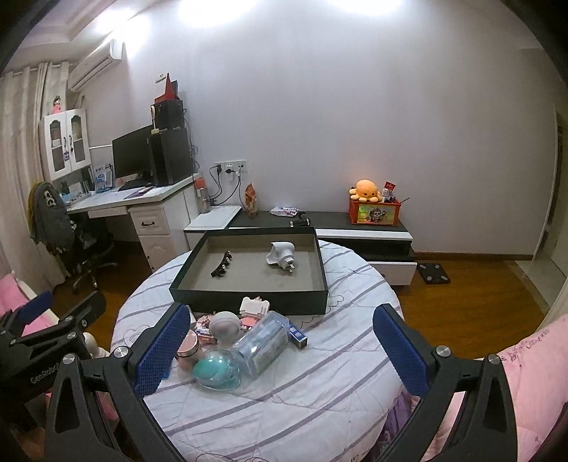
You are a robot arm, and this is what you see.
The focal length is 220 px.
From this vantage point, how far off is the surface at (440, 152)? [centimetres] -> 119.1
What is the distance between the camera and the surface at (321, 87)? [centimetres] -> 114.2
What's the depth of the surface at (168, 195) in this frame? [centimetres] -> 119.7
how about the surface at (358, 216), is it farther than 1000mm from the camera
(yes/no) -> Yes.
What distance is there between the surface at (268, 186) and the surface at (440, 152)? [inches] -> 52.5
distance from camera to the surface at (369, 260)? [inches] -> 49.0
